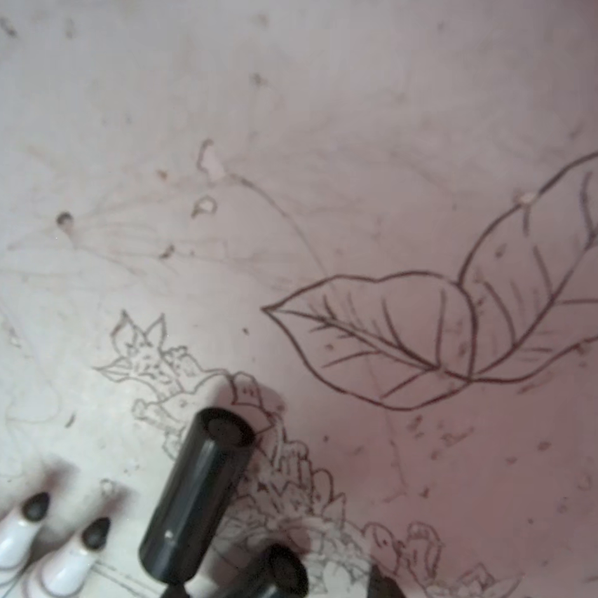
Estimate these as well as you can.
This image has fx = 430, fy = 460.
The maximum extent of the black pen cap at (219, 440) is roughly 4 centimeters.
